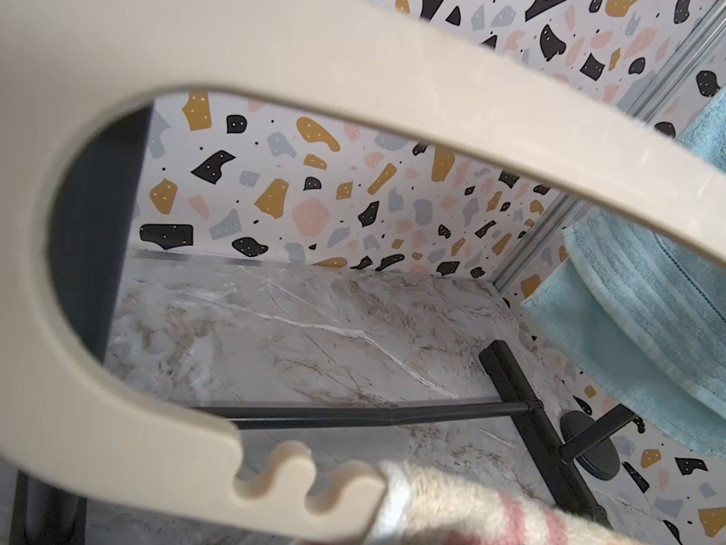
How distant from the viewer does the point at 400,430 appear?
49.4cm

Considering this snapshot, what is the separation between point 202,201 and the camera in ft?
1.74

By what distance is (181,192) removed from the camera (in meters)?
0.51

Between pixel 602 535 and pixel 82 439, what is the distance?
131mm

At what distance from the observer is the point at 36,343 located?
6.0cm

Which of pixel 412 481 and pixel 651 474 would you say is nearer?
pixel 412 481

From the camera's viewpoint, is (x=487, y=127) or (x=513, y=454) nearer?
(x=487, y=127)

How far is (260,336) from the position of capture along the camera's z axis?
1.626 feet

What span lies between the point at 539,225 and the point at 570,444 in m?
0.46

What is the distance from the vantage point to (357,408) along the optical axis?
1.514ft

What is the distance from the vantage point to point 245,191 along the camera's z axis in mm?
545

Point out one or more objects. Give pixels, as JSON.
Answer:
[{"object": "beige hanger", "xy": [262, 73]}]

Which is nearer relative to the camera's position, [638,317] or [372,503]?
[372,503]

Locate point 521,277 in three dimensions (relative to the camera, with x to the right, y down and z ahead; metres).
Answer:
(0.344, 0.013, 0.913)

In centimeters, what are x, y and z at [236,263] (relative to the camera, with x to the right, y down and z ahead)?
(-15.7, -0.6, 57.5)

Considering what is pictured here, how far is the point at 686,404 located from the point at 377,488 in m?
0.43

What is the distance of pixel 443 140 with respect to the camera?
2.57 inches

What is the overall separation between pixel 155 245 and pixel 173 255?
0.075 feet
